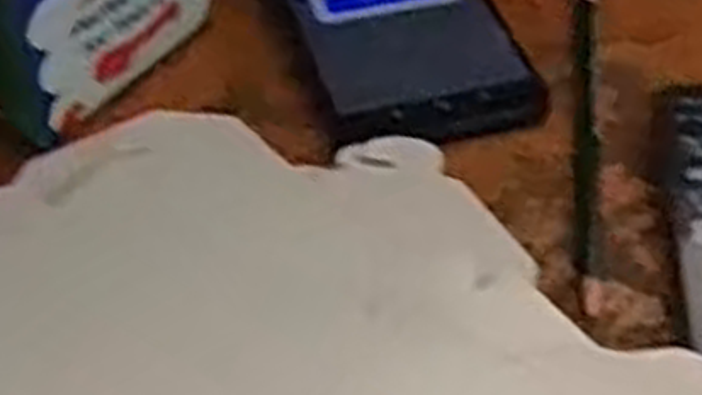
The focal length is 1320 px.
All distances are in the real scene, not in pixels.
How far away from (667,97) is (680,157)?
0.104 feet

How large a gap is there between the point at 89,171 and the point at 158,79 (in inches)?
2.80

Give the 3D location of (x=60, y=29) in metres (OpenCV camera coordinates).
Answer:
(-0.090, -0.052, 0.414)

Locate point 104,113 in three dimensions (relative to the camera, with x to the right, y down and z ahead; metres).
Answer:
(-0.083, -0.029, 0.452)

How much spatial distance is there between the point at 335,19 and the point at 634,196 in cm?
12.8

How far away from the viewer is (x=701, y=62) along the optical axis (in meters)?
0.471

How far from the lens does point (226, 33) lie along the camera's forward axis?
484 millimetres

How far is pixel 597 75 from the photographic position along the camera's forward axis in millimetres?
465

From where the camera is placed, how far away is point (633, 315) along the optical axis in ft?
1.263

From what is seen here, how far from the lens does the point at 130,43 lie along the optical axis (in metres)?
0.452

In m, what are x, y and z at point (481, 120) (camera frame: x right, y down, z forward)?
(0.044, -0.026, 0.443)

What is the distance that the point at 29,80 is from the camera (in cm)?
42.2

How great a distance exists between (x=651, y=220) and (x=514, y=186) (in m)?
0.045

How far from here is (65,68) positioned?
1.399 feet

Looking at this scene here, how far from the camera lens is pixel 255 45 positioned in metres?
0.479

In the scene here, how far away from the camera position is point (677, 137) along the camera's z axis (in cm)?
43.5
